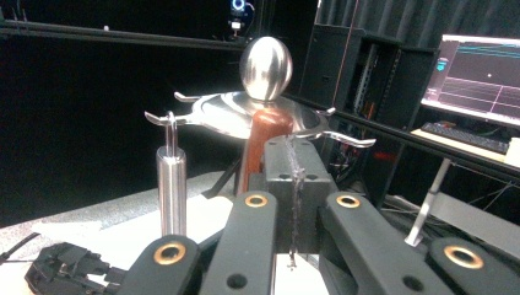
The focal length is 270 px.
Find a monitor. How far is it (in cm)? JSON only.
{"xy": [474, 85], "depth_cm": 125.4}
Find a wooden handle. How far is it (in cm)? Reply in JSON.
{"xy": [271, 125], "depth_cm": 14.5}
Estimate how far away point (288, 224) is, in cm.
8.3
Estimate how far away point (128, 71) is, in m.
1.233
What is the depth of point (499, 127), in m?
1.255
